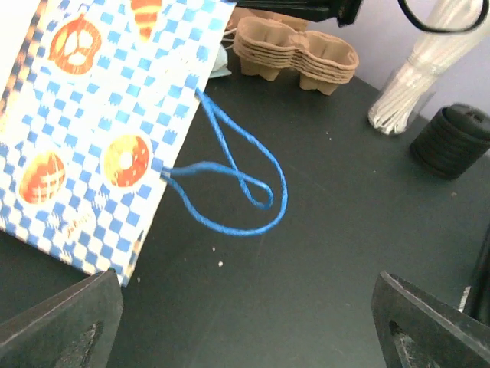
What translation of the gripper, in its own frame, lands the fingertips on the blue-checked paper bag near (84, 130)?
13.8 centimeters left, 0.6 centimeters up, 16.9 centimeters forward

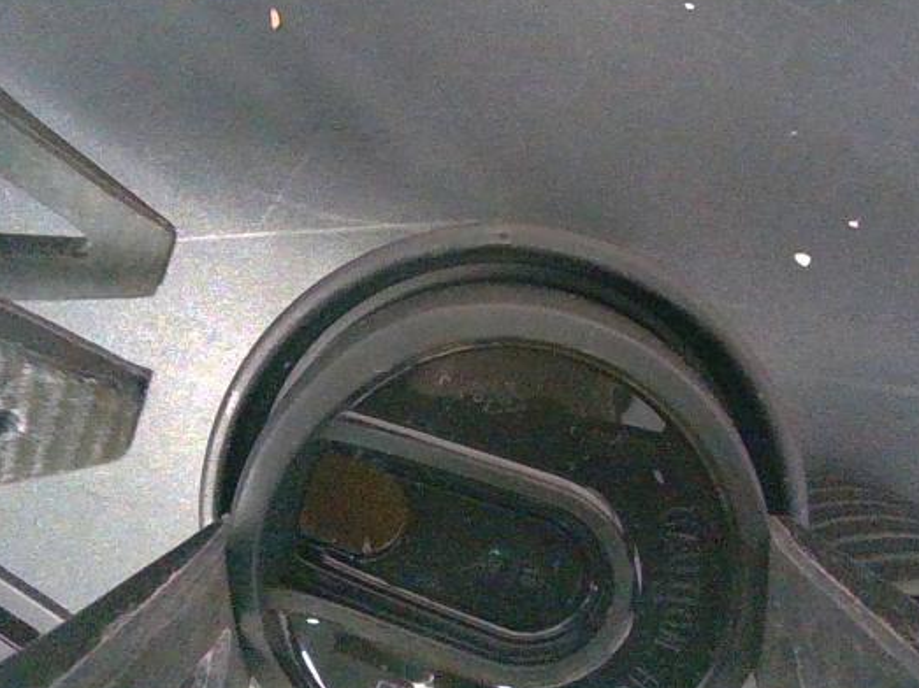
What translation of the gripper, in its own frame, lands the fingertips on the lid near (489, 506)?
0.2 centimeters left, 1.2 centimeters up, 0.3 centimeters back

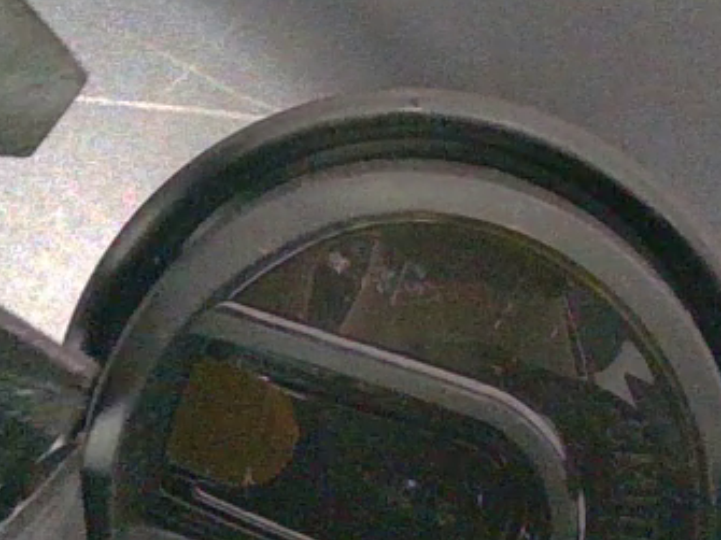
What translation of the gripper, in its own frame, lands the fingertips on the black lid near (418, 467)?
0.1 centimeters right, 0.6 centimeters up, 0.4 centimeters back

